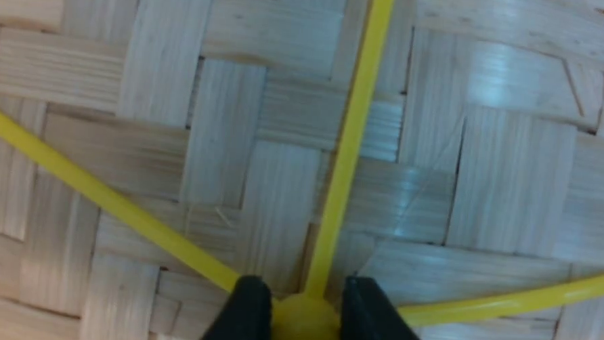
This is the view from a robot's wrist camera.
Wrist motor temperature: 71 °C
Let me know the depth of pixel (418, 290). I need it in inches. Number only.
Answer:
4.7
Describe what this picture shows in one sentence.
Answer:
Yellow strands stretch across a pale woven surface and meet near the bottom, where two dark, blurry gripper tips sit on either side of a rounded yellow piece.
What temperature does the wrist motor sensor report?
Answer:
71 °C
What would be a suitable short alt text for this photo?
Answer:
Close-up of a woven surface crossed by yellow strands, with dark gripper tips at the bottom edge.
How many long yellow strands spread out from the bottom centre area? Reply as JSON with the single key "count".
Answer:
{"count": 3}
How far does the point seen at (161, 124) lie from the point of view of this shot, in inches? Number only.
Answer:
4.8
